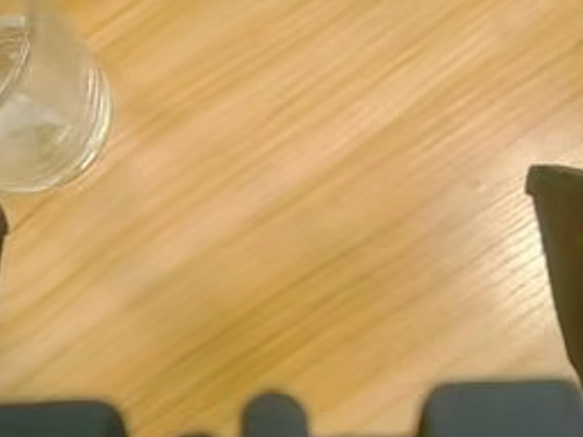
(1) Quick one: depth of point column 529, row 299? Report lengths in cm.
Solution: 24 centimeters.
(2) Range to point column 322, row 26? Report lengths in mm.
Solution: 259 millimeters.
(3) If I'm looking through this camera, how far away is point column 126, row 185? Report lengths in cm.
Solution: 25 centimeters.
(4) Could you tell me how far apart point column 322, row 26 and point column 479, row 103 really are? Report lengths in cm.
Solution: 7 centimeters.
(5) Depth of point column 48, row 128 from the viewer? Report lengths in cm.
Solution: 21 centimeters.
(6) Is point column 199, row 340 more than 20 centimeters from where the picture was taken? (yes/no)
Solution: Yes.
